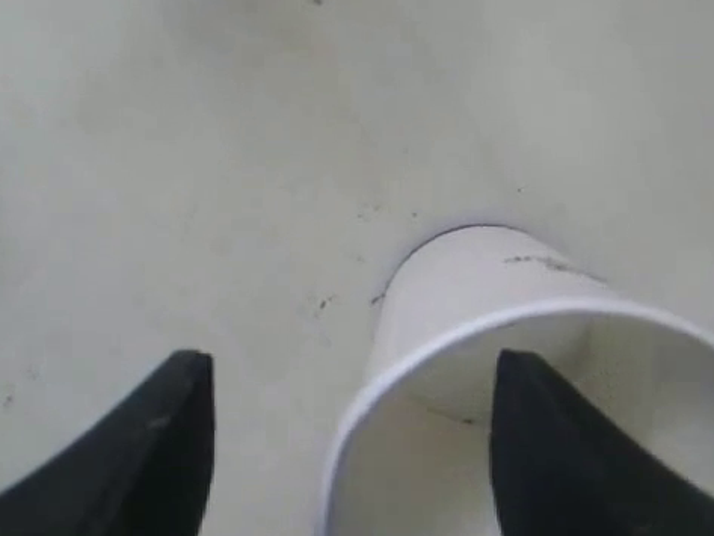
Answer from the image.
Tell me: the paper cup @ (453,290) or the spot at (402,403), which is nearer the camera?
the paper cup @ (453,290)
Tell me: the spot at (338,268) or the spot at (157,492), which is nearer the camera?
the spot at (157,492)
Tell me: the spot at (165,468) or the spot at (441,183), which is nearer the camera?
the spot at (165,468)
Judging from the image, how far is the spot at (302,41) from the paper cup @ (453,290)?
~80 millimetres
